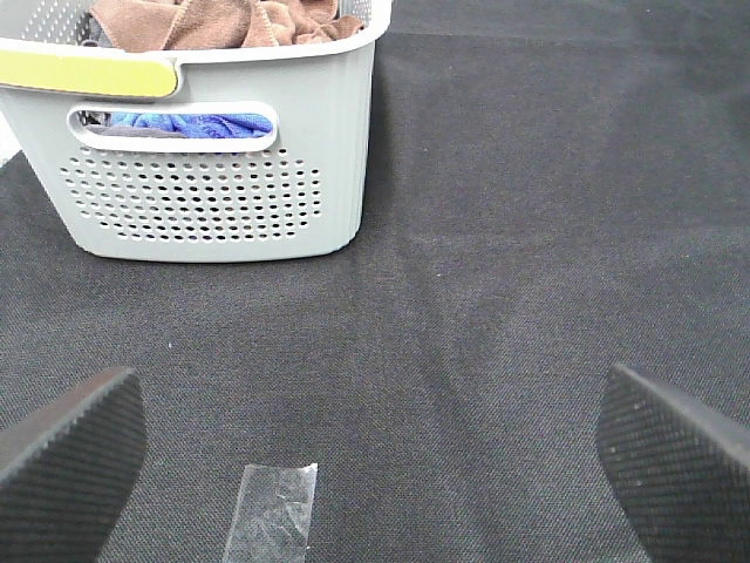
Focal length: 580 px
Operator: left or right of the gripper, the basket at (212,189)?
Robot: Left.
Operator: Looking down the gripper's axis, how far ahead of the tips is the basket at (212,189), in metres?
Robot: 0.269 metres.
